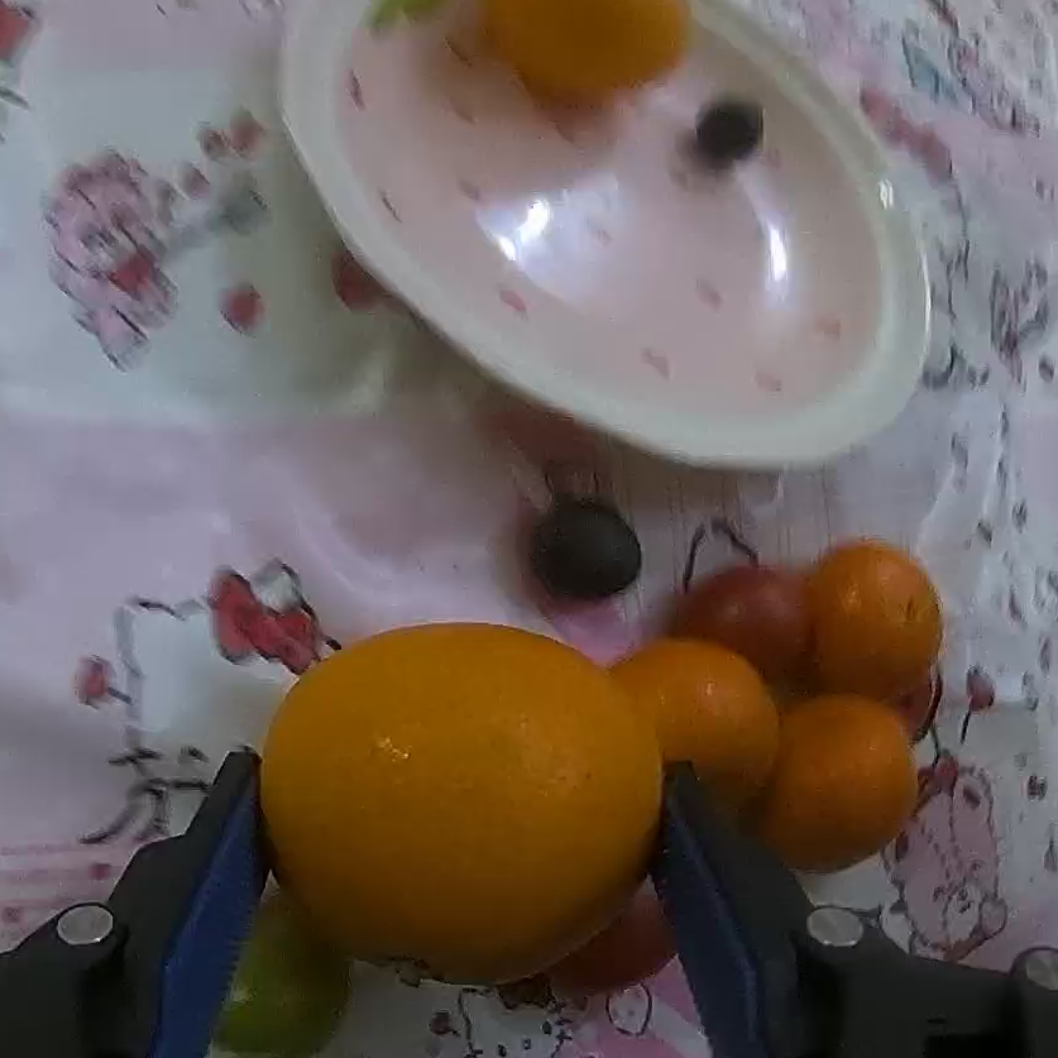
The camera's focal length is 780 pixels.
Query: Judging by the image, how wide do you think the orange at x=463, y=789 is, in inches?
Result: 2.2
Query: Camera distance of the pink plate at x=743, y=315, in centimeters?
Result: 20.5
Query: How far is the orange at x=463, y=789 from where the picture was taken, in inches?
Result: 3.7
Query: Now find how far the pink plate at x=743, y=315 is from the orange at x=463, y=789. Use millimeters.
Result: 171
